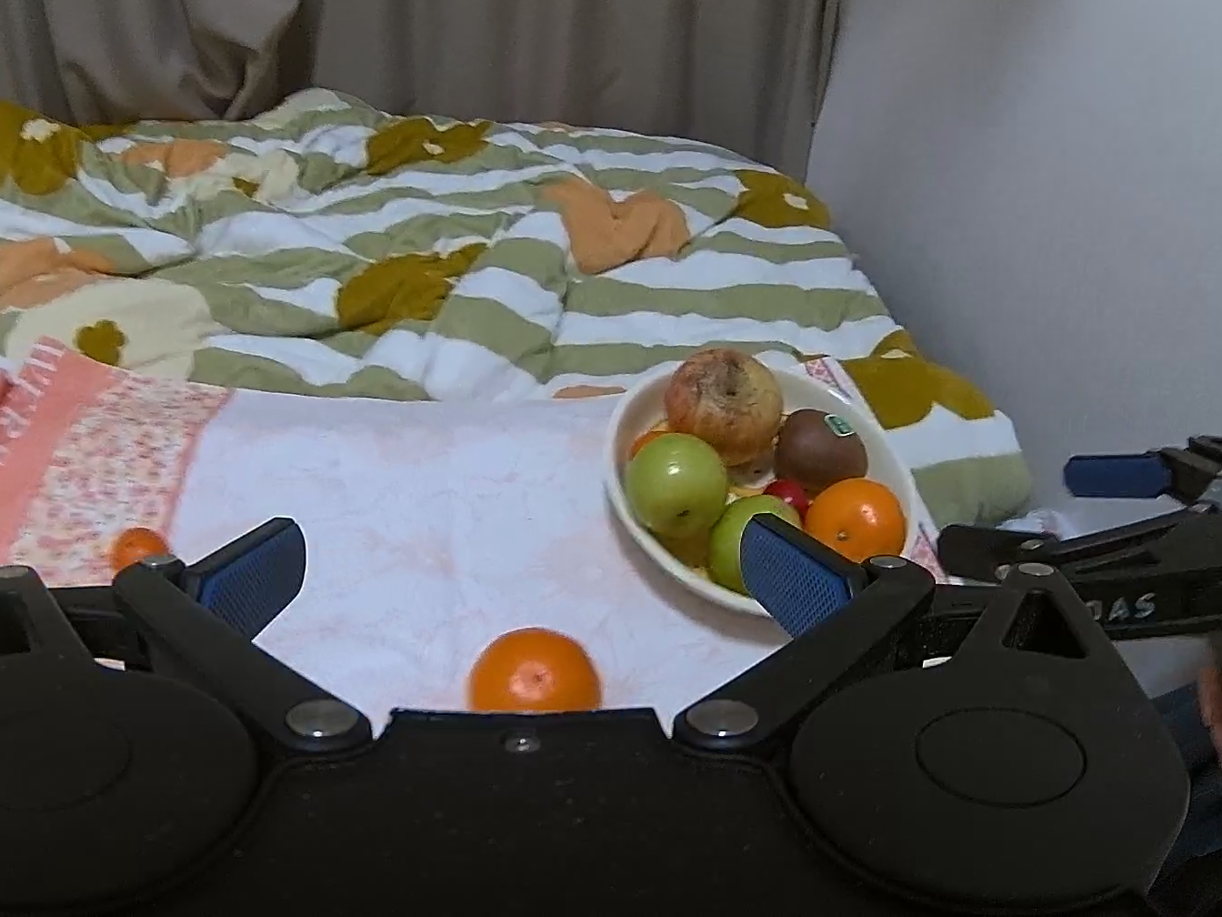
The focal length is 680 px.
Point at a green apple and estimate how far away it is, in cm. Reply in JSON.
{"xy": [676, 483], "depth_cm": 33.2}
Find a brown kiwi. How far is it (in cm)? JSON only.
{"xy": [818, 450], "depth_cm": 38.9}
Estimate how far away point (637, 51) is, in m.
1.36
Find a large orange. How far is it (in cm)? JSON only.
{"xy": [530, 668], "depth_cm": 27.1}
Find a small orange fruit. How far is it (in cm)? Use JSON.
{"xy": [131, 537], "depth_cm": 31.6}
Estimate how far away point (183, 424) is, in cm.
42.5
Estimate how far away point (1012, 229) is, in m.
0.79
